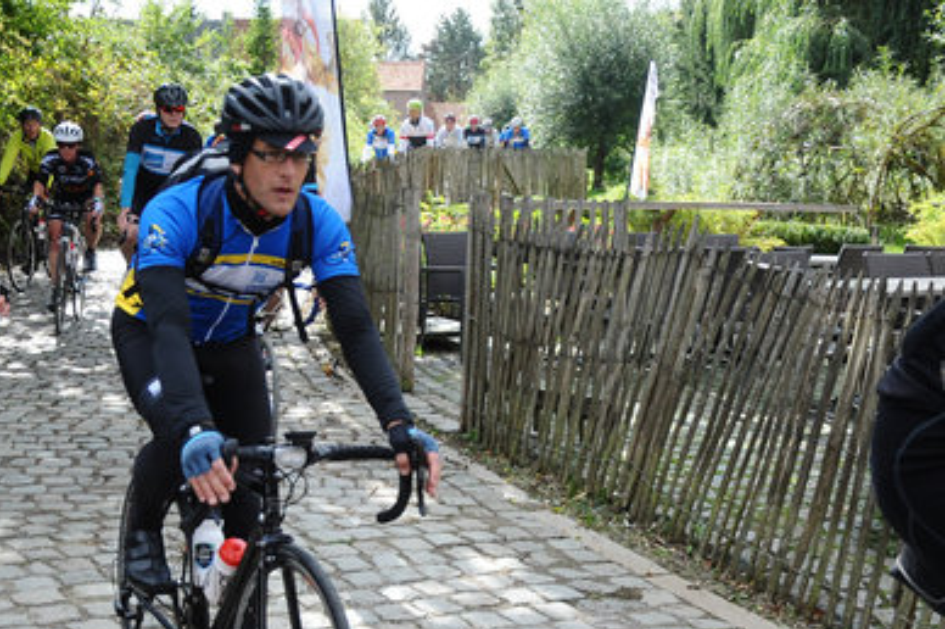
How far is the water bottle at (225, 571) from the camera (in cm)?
391.6
